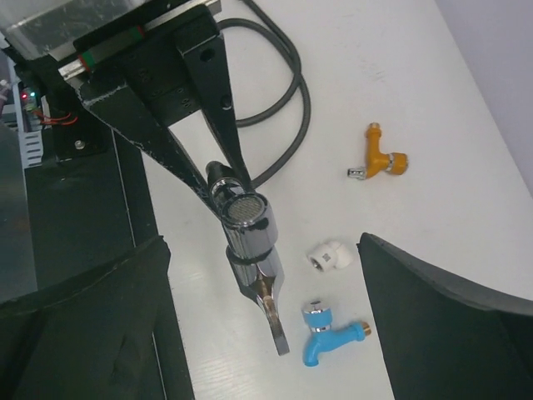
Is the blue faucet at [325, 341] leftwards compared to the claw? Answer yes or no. No.
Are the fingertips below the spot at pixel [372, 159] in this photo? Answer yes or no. Yes.
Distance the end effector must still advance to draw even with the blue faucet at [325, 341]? Around 2.4 inches to go.
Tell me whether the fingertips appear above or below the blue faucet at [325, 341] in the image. The fingertips appear above the blue faucet at [325, 341] in the image.
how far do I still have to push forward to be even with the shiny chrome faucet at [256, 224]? Looks like 0.3 inches.
